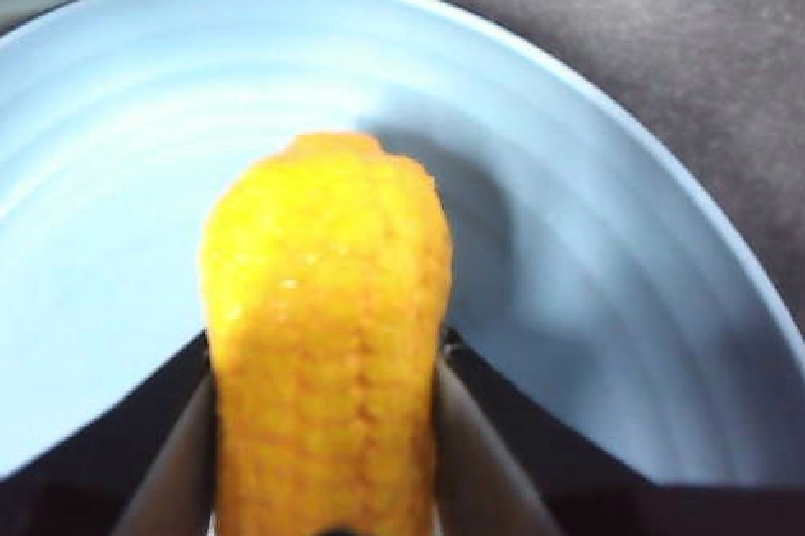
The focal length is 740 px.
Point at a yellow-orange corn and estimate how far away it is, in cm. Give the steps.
Position in the image: (326, 257)
Endpoints: (212, 364), (432, 364)
Apparent size = 432 - 212 = 220 px
True size ≈ 3.1 cm
Distance from the camera = focal length × true size / apparent size = 740 × 3.1 / 220 = 10.4 cm
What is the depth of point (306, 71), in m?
0.14
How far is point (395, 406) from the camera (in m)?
0.10
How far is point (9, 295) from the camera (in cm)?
16.3
